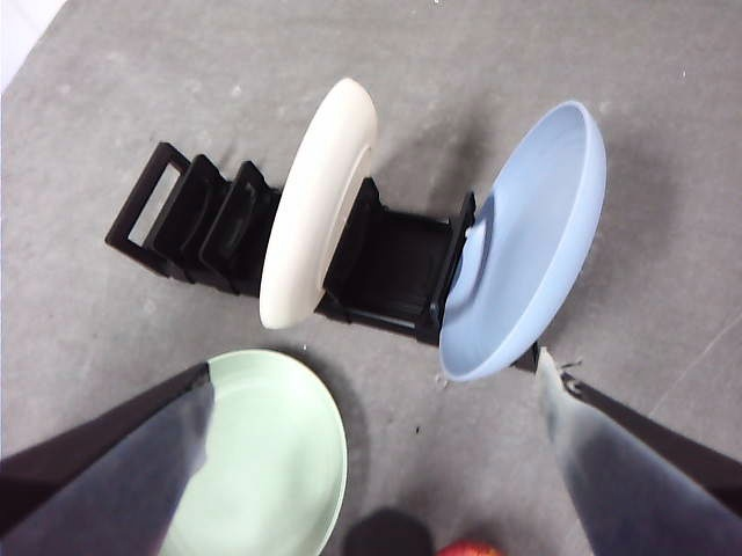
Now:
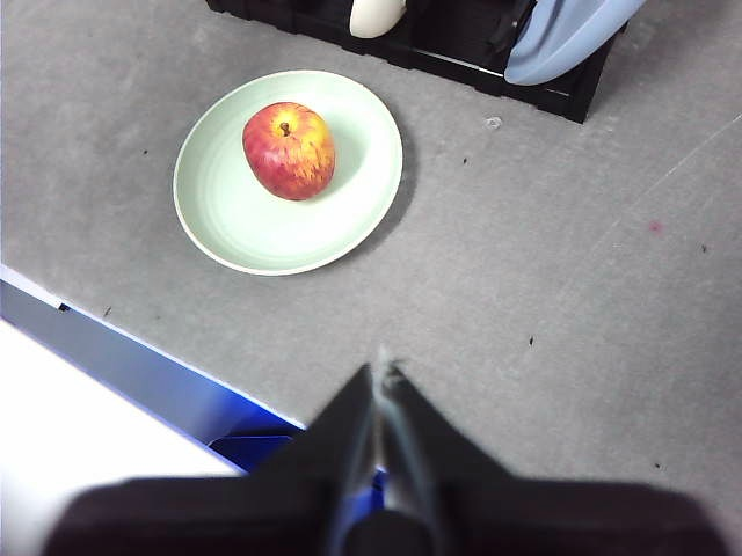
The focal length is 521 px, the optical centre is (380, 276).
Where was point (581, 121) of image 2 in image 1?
[533, 369]
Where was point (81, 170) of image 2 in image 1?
hidden
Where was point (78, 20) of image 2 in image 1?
[39, 301]
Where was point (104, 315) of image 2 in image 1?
out of view
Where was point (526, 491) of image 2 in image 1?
on the gripper
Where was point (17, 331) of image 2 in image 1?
out of view
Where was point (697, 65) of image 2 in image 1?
[651, 286]
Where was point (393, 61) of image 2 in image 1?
[333, 318]
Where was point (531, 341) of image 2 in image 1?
out of view
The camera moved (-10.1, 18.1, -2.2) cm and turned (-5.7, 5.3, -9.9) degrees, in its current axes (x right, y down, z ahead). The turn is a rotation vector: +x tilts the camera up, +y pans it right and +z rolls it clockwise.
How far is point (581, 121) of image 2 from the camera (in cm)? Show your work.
In image 1: (533, 369)
Lens distortion: small
Without the rotation = (533, 369) rotated by (5.7, -5.3, 9.9) degrees = (467, 335)
Parallax in y = 335 − 121 = 214 px
Pixels from centre = 335 − 276 = 59 px
Depth = (focal length × move down − pixels from centre × move ahead) ÷ parallax = (521 × 18.1 − 59 × (-2.2)) ÷ 214 = (9430.1 − (-129.8)) ÷ 214 = 9559.9 ÷ 214 = 44.7 cm
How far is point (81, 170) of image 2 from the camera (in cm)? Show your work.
In image 1: hidden, so can't triangulate
Depth by eye ≈ 50.1 cm
